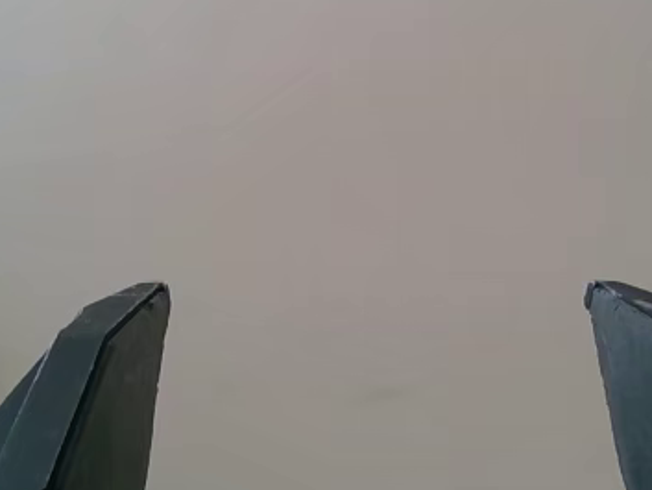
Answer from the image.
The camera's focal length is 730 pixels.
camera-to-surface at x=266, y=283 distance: 250 mm
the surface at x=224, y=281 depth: 251 mm
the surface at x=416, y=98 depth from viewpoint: 298 mm
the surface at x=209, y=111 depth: 295 mm
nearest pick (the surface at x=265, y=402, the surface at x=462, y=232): the surface at x=265, y=402
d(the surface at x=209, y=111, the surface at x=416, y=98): 84 mm
